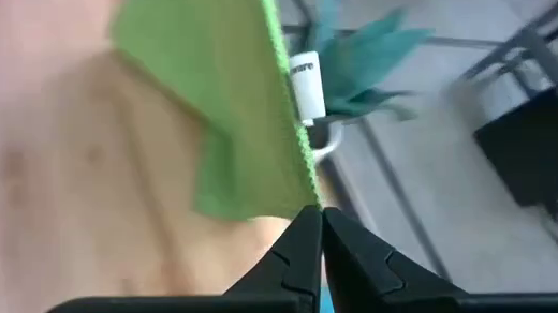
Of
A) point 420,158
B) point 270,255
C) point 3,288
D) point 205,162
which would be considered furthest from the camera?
point 420,158

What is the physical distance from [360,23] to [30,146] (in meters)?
2.459

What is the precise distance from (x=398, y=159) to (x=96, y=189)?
1866mm

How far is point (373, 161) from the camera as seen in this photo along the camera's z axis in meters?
1.912

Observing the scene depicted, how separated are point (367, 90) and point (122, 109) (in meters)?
0.284

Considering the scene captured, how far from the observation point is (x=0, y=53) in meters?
0.387

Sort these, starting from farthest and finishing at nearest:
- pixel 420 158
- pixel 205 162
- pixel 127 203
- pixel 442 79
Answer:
pixel 442 79 > pixel 420 158 > pixel 205 162 > pixel 127 203

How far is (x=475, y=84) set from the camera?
283.7 centimetres

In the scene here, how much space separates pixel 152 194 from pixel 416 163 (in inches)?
76.09

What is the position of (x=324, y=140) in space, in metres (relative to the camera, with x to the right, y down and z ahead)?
(0.058, -0.020, 0.437)

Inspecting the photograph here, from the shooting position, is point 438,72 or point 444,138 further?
point 438,72

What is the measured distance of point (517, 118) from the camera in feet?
7.022

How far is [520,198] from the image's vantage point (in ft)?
7.358

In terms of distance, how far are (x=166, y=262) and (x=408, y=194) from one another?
176.2cm

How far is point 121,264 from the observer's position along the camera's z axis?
1.117 feet

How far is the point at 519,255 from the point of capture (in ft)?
6.758

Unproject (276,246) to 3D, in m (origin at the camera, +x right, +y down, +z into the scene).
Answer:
(0.000, 0.020, 0.077)

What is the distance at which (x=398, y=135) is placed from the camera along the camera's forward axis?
2103 millimetres

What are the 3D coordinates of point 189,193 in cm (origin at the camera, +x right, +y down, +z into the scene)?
(-10.2, 4.2, 40.3)

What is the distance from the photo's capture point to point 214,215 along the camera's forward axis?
0.402 m

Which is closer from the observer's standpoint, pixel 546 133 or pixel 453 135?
pixel 546 133

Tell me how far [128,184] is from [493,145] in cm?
252.8

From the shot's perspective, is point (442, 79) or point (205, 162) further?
point (442, 79)
